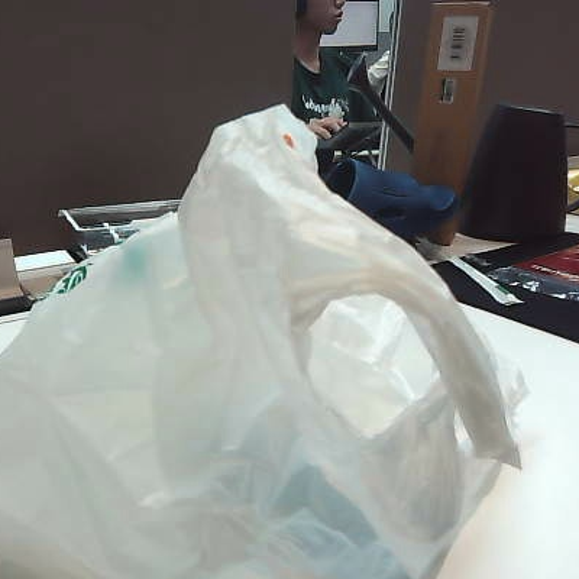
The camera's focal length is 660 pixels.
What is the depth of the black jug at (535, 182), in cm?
84.3
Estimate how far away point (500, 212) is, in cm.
90.9
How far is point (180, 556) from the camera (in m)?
0.288
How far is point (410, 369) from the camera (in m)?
0.438
